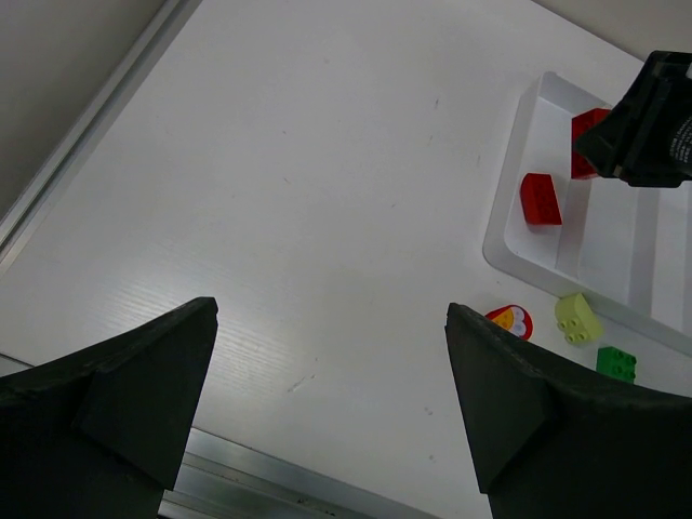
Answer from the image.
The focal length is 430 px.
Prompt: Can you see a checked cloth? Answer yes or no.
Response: no

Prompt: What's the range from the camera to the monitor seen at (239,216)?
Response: I can't see the monitor here.

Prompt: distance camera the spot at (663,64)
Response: Depth: 307 mm.

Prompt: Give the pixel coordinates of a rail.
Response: (87,130)

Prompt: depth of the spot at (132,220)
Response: I'd say 388 mm.

